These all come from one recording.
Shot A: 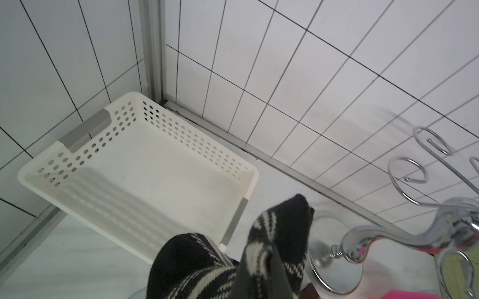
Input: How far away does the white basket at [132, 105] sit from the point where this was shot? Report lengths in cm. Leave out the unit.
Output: 42.7
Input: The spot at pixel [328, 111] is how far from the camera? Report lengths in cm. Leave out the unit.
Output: 39.0
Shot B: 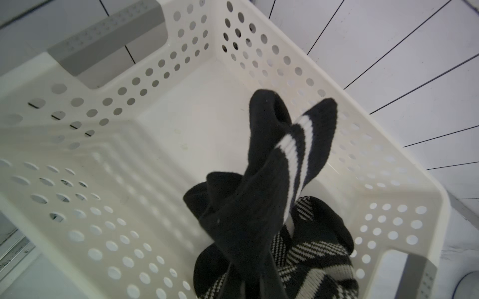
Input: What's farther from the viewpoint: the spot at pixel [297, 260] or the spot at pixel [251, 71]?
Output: spot at pixel [251, 71]
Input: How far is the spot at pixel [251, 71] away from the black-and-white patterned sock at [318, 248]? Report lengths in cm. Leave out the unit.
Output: 18.9
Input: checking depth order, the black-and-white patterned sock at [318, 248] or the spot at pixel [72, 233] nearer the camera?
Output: spot at pixel [72, 233]
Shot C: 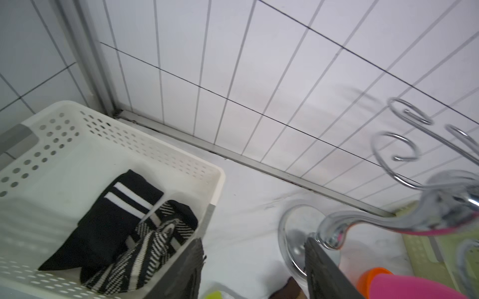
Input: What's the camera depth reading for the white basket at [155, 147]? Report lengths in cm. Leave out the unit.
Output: 31.7
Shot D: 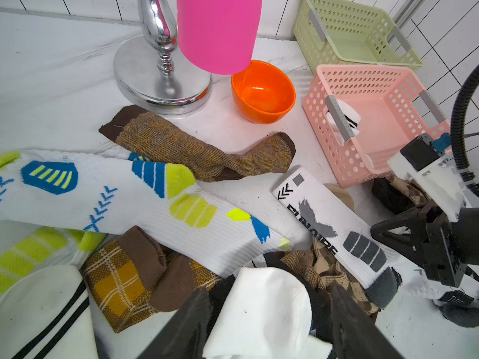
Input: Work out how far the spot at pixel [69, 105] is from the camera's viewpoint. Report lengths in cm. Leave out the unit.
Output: 30.6
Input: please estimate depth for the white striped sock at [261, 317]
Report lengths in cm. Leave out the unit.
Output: 19.9
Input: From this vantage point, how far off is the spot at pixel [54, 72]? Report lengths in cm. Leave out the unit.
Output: 32.1
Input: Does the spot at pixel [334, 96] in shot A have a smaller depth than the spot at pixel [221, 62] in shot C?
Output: No
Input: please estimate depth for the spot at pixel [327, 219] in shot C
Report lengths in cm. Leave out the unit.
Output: 31.8
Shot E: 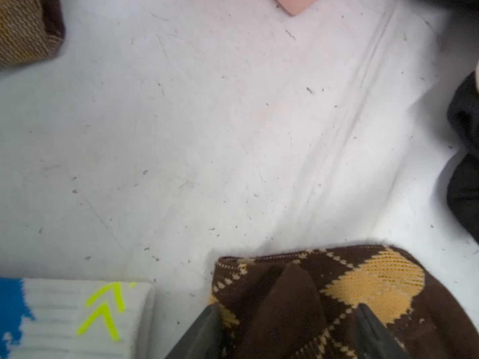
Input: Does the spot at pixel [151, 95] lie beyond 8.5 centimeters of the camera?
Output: Yes
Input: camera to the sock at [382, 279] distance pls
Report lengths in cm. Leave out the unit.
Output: 8.8
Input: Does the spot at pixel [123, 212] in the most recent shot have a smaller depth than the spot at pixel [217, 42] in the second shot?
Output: Yes
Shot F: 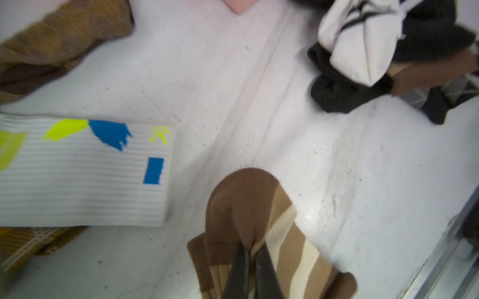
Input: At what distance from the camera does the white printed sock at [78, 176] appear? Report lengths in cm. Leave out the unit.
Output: 13.3
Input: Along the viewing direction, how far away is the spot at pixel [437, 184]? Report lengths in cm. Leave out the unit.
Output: 18.0
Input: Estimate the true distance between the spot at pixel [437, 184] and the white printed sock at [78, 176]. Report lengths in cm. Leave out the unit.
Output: 34.2
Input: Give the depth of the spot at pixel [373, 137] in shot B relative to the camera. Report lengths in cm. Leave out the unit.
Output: 16.1
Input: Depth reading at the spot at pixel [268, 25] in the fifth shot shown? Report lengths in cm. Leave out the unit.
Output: 12.0
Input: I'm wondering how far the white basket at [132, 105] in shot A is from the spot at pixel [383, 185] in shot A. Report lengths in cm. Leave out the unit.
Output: 60.0
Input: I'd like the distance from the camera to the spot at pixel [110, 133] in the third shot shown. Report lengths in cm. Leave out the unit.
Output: 32.0
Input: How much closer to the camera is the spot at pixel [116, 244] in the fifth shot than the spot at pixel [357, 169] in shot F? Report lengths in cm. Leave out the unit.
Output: 6.4
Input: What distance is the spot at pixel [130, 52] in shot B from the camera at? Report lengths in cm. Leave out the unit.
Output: 14.2
